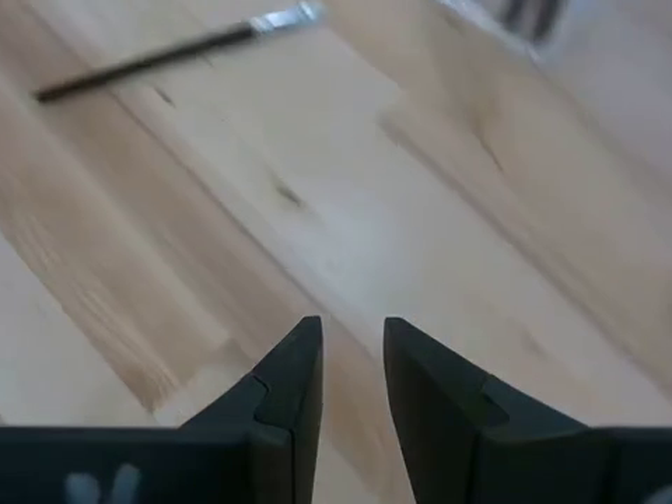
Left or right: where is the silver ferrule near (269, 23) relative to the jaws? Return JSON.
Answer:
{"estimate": "left"}
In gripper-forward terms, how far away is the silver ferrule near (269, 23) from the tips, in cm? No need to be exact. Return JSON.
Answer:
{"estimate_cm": 15}
